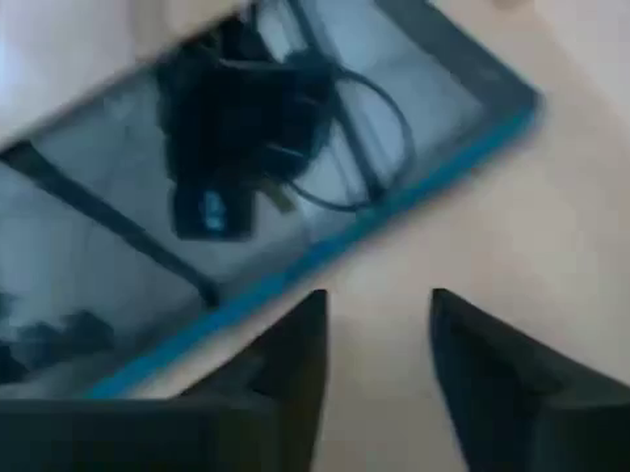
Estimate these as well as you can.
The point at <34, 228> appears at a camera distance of 15 cm.
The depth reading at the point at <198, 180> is 15 cm.
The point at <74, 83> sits 18 cm from the camera.
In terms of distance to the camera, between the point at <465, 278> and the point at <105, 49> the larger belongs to the point at <105, 49>.
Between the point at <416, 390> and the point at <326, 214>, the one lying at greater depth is the point at <326, 214>.
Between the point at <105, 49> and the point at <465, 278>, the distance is 17 cm.
